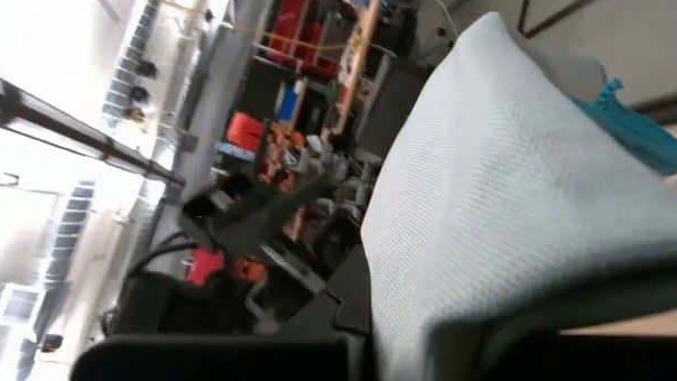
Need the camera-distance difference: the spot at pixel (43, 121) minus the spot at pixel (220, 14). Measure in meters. -2.56m
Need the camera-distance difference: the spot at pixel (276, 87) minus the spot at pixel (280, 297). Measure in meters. 4.38m
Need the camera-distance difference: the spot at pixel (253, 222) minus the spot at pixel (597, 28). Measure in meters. -1.31m
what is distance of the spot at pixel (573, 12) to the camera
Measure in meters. 1.70m
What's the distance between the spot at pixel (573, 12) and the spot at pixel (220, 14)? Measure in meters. 4.08m
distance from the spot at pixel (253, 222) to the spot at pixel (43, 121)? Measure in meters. 2.39m
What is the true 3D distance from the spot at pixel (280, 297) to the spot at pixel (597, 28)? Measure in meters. 1.89m
